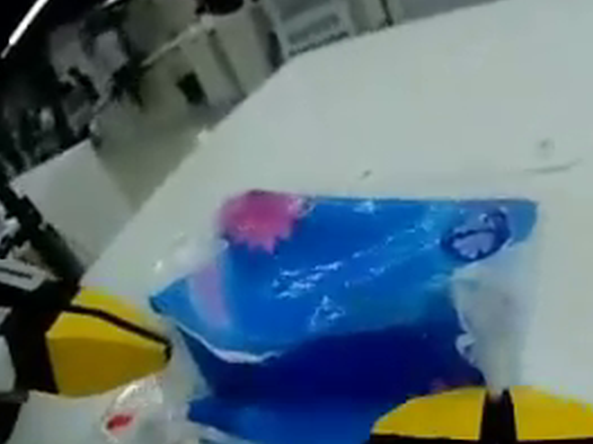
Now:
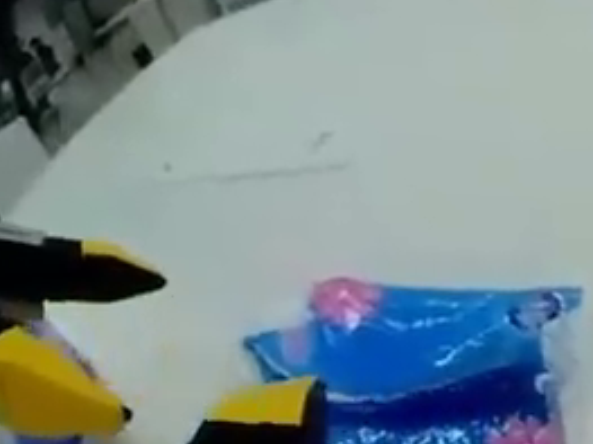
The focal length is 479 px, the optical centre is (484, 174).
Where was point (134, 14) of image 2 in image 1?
[183, 47]
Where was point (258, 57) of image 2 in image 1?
[408, 82]
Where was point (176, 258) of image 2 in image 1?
hidden
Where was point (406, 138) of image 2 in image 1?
out of view
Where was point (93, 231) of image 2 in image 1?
hidden
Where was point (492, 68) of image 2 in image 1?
out of view
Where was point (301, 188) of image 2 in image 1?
[542, 185]
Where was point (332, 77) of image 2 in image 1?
[513, 100]
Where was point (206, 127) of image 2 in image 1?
[390, 142]
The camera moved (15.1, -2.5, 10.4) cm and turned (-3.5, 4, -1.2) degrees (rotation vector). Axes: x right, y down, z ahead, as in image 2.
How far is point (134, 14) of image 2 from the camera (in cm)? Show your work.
Same point in image 1: (183, 47)
Lens distortion: too large to triangulate
Depth by eye: about 325.6 cm
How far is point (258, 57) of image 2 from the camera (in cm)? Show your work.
Same point in image 1: (408, 82)
Lens distortion: too large to triangulate
Depth by eye: about 59.8 cm
